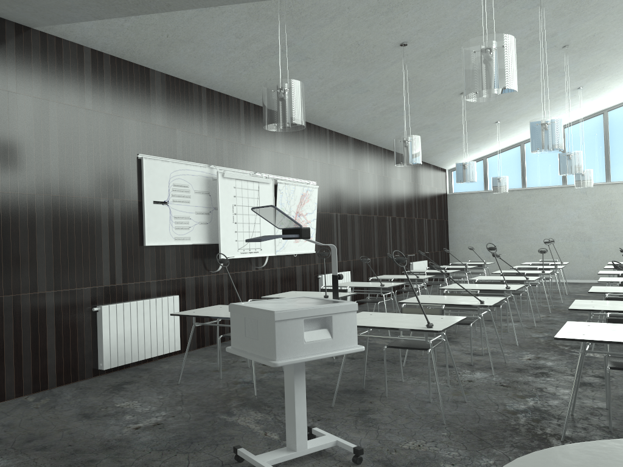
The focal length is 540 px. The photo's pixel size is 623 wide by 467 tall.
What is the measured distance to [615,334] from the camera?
11.0ft

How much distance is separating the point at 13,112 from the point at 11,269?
1.36 meters

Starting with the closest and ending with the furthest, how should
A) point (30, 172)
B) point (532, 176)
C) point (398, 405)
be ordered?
1. point (398, 405)
2. point (30, 172)
3. point (532, 176)

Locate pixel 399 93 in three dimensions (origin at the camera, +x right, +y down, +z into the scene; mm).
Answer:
(1447, -2308, 8881)

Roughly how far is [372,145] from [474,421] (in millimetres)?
8104

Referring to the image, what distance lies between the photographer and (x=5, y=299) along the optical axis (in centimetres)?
453

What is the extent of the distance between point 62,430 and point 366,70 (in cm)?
594

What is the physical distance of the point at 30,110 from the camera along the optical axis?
480 centimetres

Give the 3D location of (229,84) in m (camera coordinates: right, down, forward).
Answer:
(-1.05, -1.92, 6.95)

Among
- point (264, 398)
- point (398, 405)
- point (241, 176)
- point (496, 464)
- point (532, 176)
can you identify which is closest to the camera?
point (496, 464)

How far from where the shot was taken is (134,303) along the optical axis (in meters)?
5.60

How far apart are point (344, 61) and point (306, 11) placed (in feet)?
4.74

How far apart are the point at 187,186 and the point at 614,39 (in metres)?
7.70

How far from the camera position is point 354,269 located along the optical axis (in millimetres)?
10265

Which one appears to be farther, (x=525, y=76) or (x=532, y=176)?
(x=532, y=176)

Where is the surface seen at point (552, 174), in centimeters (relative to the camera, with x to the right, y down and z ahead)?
(648, -158, 1453)

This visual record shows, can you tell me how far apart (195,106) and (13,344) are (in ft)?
11.3

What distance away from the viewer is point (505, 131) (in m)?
13.3

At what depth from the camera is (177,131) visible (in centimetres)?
636

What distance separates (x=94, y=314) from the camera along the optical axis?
5281 mm

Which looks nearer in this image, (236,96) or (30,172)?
(30,172)

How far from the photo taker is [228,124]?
7.19 meters

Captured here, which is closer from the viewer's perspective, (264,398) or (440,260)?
(264,398)
